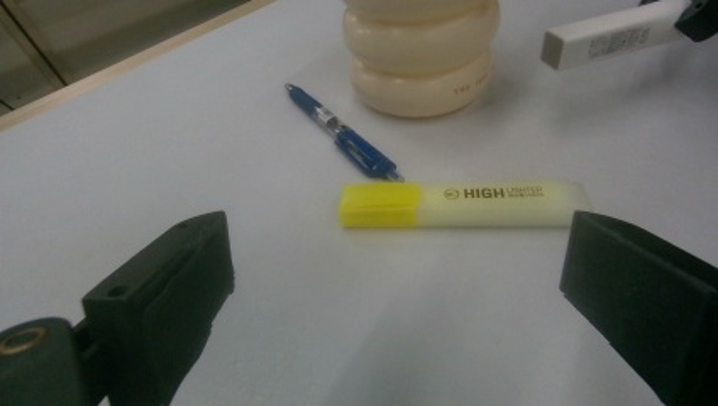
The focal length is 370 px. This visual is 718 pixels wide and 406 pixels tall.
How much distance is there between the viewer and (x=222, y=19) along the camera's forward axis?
511 mm

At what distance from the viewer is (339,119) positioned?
0.27 metres

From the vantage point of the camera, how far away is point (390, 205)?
0.18m

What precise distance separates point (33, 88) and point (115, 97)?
3.911 feet

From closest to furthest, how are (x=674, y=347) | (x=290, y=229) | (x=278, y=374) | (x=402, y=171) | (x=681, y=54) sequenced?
1. (x=674, y=347)
2. (x=278, y=374)
3. (x=290, y=229)
4. (x=402, y=171)
5. (x=681, y=54)

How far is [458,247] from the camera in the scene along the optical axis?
0.584ft

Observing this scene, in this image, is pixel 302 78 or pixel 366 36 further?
pixel 302 78

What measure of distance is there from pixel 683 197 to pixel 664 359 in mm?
160

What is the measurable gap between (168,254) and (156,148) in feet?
0.78

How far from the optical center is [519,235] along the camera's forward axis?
0.18 m

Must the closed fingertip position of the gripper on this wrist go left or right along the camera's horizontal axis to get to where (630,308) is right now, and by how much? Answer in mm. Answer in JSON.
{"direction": "right", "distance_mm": 44}

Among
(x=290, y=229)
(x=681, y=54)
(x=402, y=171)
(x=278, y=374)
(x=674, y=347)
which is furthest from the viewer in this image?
(x=681, y=54)

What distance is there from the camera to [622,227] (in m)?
0.08

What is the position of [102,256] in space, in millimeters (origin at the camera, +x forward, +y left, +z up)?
(204, 144, -30)

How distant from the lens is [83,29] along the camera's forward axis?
4.055 feet

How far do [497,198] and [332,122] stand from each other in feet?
0.41

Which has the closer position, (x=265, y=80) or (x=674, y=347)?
(x=674, y=347)

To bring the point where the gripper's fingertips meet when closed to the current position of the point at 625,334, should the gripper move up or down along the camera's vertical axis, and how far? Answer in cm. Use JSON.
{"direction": "down", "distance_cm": 1.9}

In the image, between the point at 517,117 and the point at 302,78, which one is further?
the point at 302,78

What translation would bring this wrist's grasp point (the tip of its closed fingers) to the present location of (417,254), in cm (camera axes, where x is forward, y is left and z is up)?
(6.5, -1.9, -1.7)

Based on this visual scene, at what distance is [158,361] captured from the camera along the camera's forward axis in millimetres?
62

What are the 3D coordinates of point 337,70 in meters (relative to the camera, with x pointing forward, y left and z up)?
(0.320, 0.019, 0.116)

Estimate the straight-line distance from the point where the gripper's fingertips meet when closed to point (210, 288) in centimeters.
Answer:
5.5

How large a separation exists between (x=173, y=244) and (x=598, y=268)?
0.09m

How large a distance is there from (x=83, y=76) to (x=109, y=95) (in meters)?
1.23

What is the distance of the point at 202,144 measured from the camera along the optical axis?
267 millimetres

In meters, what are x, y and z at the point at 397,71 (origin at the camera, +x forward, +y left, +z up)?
(0.229, -0.024, 0.082)
